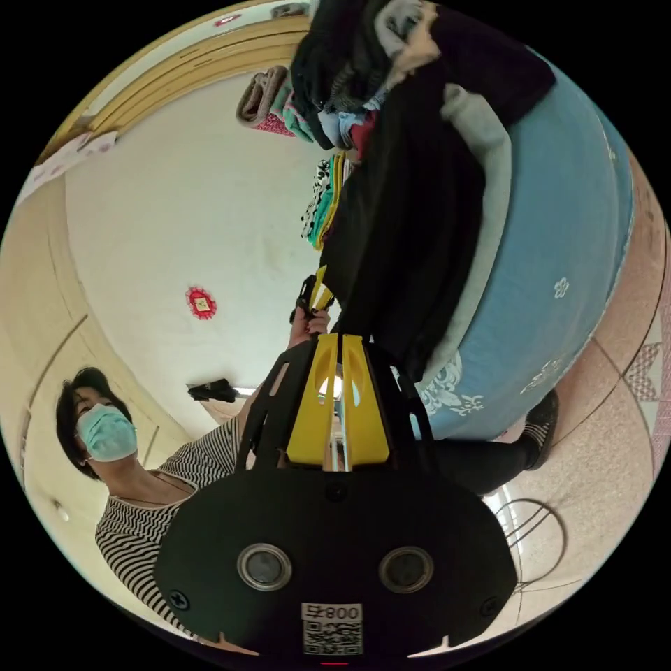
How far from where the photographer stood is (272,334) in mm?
1609

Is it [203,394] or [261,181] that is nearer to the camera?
[261,181]

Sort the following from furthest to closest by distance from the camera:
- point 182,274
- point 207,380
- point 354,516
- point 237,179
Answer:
point 207,380 → point 182,274 → point 237,179 → point 354,516

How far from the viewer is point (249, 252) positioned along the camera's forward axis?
1138mm

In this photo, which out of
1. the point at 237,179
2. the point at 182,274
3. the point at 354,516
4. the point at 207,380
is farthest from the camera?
the point at 207,380

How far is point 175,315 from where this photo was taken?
1.390 metres

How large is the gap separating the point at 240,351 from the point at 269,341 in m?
0.337

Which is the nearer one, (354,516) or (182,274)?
(354,516)

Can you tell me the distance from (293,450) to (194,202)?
1495 millimetres

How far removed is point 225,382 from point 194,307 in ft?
3.334

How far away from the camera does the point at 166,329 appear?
1.478 m

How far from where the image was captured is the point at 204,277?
1208 millimetres

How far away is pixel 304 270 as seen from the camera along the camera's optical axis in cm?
126.2

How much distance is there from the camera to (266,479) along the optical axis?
4.6cm

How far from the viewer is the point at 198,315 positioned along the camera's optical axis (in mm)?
1416

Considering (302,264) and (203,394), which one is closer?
(302,264)

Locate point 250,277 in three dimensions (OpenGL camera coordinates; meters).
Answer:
(-0.616, 0.448, -1.255)

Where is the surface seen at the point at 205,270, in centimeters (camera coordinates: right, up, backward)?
(-95.4, 51.0, -117.0)

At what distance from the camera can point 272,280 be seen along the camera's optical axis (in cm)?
129.2

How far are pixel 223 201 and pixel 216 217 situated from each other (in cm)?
11.1

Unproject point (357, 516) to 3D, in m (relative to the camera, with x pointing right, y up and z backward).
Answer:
(0.005, -0.046, -0.039)

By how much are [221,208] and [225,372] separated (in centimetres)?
160.1

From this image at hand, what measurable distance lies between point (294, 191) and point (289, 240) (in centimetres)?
30.6
